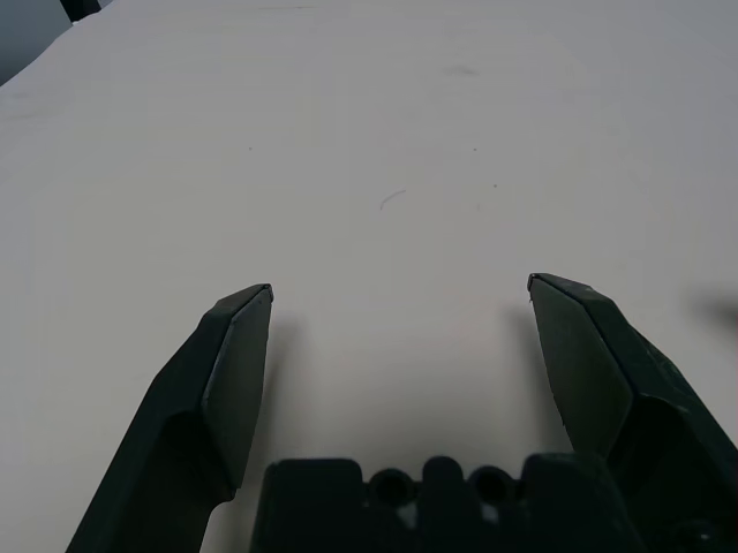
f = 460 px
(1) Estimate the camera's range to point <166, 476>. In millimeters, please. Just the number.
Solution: 76
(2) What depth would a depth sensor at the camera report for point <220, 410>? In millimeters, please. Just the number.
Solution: 88
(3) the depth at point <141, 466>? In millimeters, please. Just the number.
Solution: 70
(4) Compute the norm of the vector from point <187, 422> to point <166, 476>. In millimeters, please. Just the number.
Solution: 9
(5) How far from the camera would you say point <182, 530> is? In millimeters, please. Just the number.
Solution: 80
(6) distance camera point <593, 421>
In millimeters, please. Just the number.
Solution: 91
